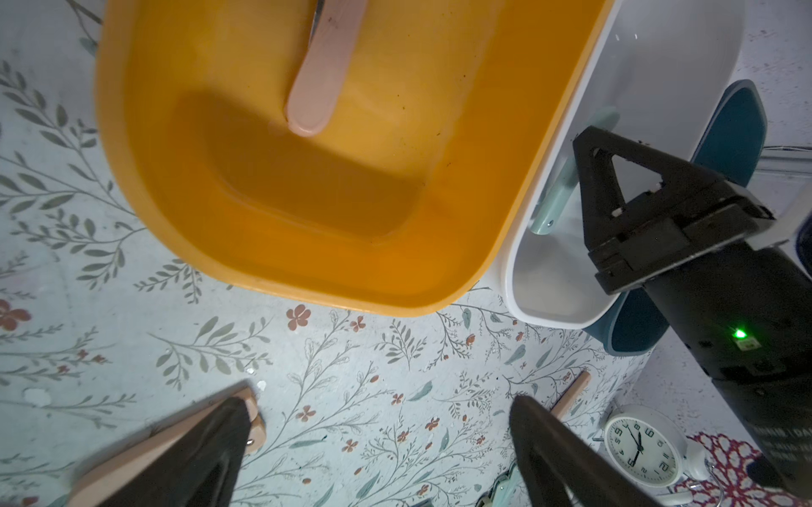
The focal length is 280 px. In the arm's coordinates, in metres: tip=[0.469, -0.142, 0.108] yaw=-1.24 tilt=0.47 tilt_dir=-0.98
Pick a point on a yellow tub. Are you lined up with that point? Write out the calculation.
Yellow tub: pixel (362, 217)
Spot straight below the gripper: (315, 283)
Error right in the picture: about 0.032 m
Error up in the picture: about 0.038 m
Picture right, in the arm's axes = (cos(yaw), sin(yaw)) = (cos(-1.24), sin(-1.24)) = (0.325, -0.946)
Picture up, in the arm's axes = (-sin(yaw), cos(yaw)) = (0.946, 0.325)
Move = error right * picture right + error up * picture up = 0.032 * (0.325, -0.946) + 0.038 * (0.946, 0.325) = (0.046, -0.018) m
Goal = tip + move = (0.469, -0.142) + (0.046, -0.018) = (0.515, -0.160) m
Length of the move = sqrt(0.046^2 + (-0.018)^2) = 0.049 m
Lined up (within 0.02 m)? 0.049 >= 0.02, so no
